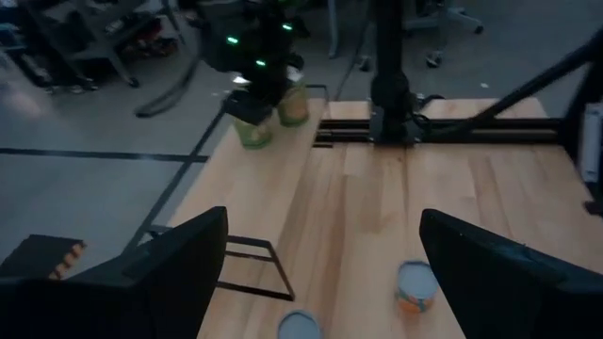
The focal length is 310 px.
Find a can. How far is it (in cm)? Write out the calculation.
Location: (417, 282)
Endpoints: (414, 313), (419, 261)
Apparent size = sqrt((419 - 414)**2 + (313 - 261)**2) = 52 px
Real size ~ 8.0 cm
Distance from the camera = focal length * real size / apparent size = 310 * 8.0 / 52 = 47.7 cm
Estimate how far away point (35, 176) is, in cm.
250.7
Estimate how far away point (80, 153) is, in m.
2.608
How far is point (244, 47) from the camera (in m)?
0.385
